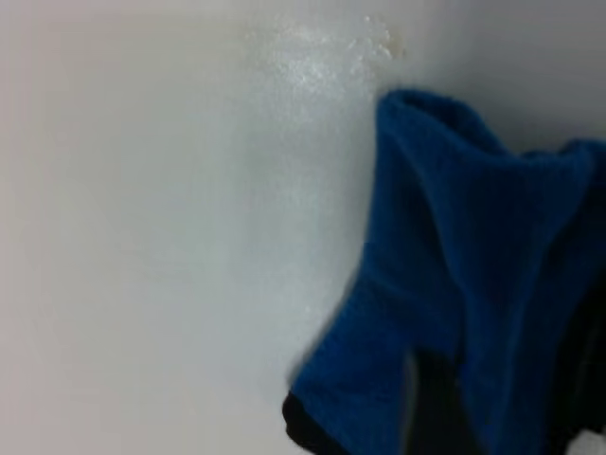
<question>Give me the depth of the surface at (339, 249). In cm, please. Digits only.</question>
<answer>17.2</answer>
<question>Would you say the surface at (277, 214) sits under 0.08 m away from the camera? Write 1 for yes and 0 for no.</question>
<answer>0</answer>
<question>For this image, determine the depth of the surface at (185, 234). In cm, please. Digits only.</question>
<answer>17.2</answer>
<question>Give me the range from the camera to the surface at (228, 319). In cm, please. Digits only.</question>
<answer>18.4</answer>
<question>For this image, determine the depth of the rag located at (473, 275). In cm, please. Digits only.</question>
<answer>15.9</answer>
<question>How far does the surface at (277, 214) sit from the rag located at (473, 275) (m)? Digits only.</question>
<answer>0.057</answer>
